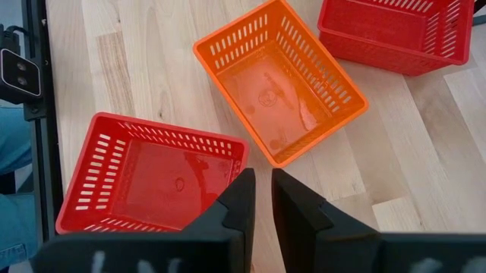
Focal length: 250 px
In the gripper's forward direction, the gap from the tips to the red basket at [157, 169] measures 14.7 centimetres.
For the fingertips to be even with the orange basket at [294, 97], the arm must advance 19.5 centimetres.
Lining my fingers up with the orange basket at [294, 97] takes a sideways move of 5.1 centimetres right.
